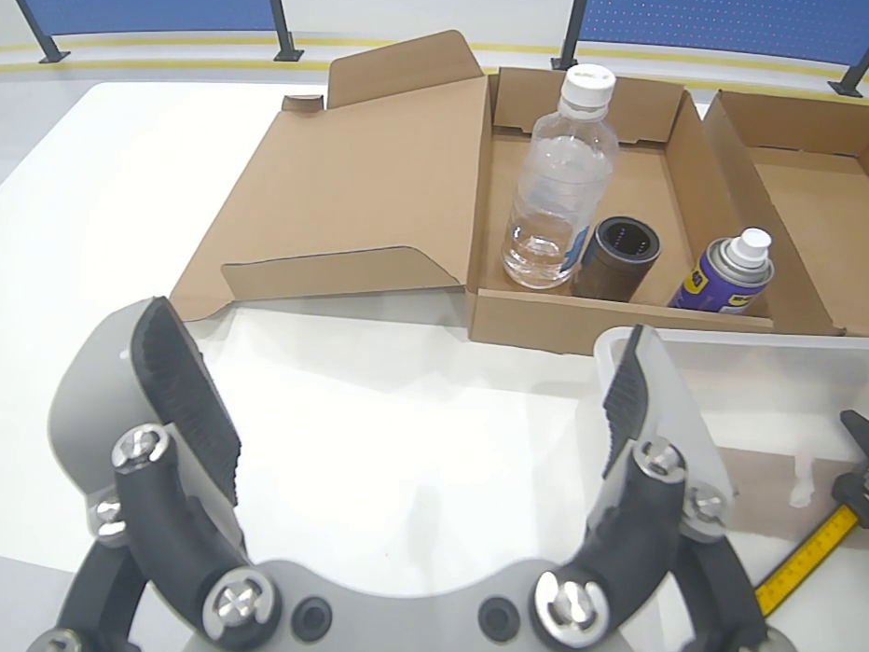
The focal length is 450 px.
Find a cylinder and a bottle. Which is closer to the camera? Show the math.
Cylinder: pixel (618, 242), depth: about 36.0 cm
Bottle: pixel (559, 183), depth: about 30.5 cm
Depths: 30.5 < 36.0
Answer: bottle
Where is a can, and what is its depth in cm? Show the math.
Location: (726, 277)
Edge pixels: (706, 312), (761, 228)
Size in pixels = sqrt((761 - 706)^2 + (312 - 228)^2) = 100 px
Physical size: about 6.4 cm
Distance from the camera = focal length * physical size / size in pixels = 450 * 6.4 / 100 = 28.8 cm
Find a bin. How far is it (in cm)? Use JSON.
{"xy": [795, 346], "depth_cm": 25.7}
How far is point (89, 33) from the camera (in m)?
2.49
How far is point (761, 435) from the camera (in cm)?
31.9
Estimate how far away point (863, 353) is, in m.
0.26
